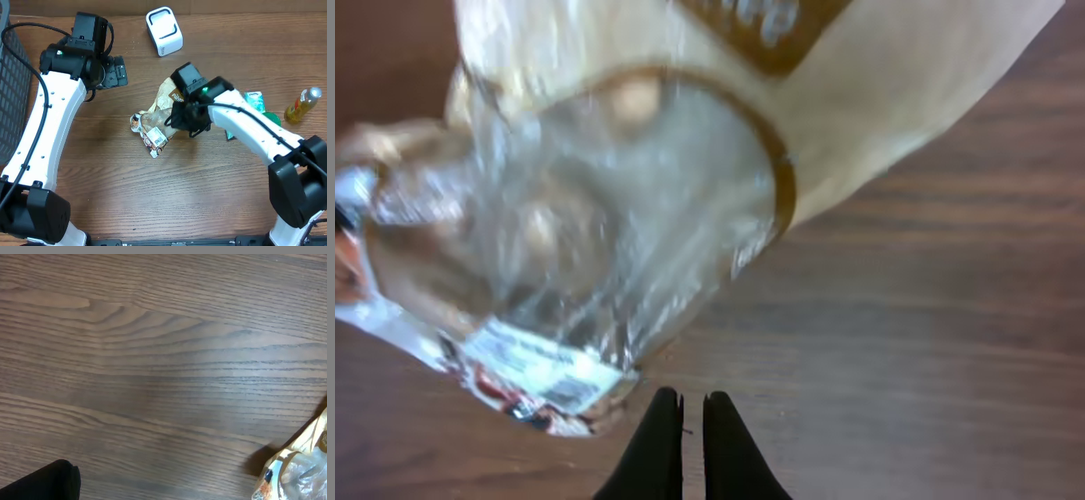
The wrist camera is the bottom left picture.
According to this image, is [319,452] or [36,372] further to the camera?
[36,372]

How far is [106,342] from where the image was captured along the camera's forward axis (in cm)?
30.9

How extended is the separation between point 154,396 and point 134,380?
0.029m

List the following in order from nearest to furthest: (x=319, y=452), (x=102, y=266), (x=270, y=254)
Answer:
1. (x=319, y=452)
2. (x=270, y=254)
3. (x=102, y=266)

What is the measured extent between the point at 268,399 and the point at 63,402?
236 mm

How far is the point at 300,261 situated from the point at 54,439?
348 mm

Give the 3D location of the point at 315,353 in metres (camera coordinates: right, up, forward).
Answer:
(0.173, 0.027, 0.276)

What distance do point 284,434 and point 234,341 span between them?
12.2cm

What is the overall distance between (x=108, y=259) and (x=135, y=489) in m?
0.265

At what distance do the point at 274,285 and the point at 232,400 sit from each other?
139 millimetres

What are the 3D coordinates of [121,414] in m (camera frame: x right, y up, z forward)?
(-0.047, -0.043, 0.305)

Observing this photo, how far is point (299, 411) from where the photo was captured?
27.8 centimetres

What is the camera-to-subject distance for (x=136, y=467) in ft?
0.991

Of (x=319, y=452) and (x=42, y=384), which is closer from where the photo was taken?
(x=319, y=452)

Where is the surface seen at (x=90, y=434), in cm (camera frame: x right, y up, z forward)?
(-8.3, -6.6, 31.0)

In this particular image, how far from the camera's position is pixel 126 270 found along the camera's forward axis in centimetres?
30.8

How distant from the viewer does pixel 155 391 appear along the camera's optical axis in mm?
301

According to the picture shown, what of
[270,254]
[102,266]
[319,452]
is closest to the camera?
[319,452]

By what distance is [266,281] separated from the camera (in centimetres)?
28.6

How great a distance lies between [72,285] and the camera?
0.316m

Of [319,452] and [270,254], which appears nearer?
[319,452]

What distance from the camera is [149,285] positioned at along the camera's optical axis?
0.304 m

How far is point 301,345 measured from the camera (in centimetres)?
27.9
